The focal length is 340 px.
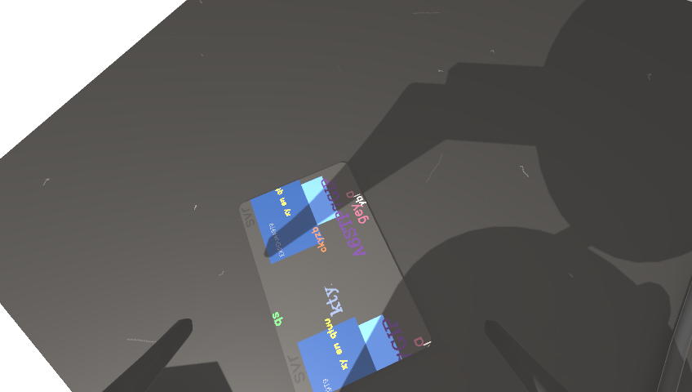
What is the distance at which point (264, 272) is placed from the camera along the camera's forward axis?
14.4 cm

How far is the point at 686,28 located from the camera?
17.4cm

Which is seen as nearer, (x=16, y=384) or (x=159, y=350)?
(x=159, y=350)

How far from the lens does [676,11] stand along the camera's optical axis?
17.9 cm

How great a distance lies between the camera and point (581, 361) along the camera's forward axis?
0.401ft

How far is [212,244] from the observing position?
0.497 ft

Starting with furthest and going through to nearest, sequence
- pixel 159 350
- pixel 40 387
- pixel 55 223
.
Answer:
pixel 55 223
pixel 40 387
pixel 159 350

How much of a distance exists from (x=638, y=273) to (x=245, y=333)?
0.15 m

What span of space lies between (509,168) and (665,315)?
76 mm

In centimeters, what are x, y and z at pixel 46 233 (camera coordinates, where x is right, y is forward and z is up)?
(-14.1, 16.1, -1.7)

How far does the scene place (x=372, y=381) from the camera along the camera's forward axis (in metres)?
0.13

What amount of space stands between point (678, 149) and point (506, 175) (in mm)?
75

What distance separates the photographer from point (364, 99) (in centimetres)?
17.5

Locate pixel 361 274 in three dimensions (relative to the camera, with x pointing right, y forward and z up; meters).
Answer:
(0.007, 0.140, -0.032)

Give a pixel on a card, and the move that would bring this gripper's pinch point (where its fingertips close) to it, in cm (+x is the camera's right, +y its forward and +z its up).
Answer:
(330, 282), offset (-0.4, 3.0, 0.6)

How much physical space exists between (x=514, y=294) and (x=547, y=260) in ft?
0.07

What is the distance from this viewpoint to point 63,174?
0.17 meters

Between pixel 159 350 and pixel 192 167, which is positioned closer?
pixel 159 350
